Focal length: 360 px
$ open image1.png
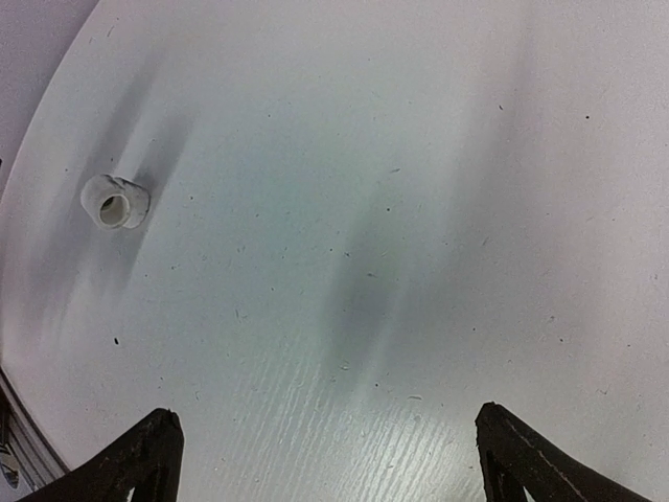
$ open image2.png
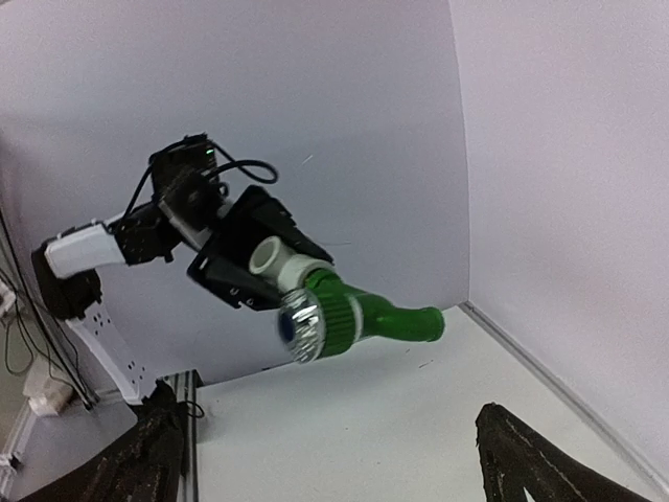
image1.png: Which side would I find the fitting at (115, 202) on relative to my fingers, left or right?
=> Should be left.
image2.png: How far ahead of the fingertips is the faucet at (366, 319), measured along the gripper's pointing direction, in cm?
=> It's 8.7 centimeters.
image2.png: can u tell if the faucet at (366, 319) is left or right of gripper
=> The answer is right.
